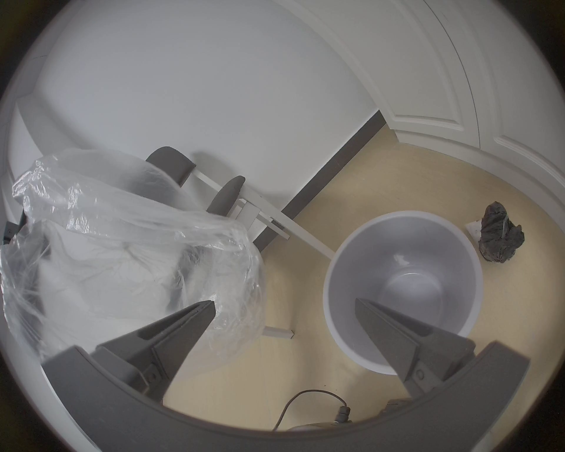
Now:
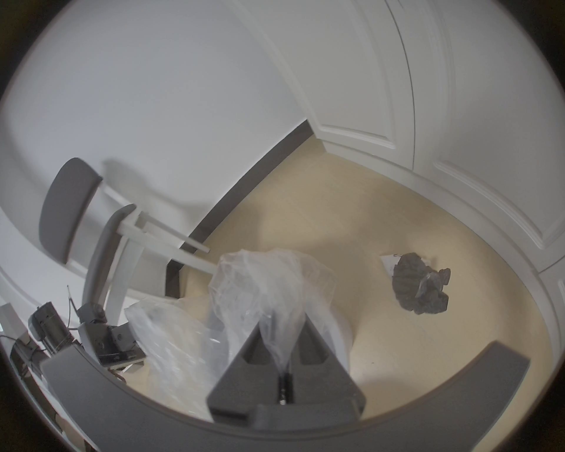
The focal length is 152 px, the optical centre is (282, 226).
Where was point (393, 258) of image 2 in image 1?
[476, 223]
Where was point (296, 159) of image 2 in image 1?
[370, 151]
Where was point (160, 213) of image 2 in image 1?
hidden
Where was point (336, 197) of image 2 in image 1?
[417, 180]
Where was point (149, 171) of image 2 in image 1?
[237, 163]
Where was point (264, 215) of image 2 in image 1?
[346, 201]
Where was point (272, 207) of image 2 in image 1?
[354, 193]
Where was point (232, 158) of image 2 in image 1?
[312, 151]
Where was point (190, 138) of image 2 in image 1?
[275, 133]
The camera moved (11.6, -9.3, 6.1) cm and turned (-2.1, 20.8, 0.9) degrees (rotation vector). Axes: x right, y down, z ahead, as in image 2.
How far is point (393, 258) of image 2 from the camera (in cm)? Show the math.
Match in image 1: (476, 223)
Lens distortion: too large to triangulate
Depth: about 28.3 cm
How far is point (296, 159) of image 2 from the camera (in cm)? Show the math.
Match in image 1: (370, 151)
Lens distortion: too large to triangulate
Depth: about 71.9 cm
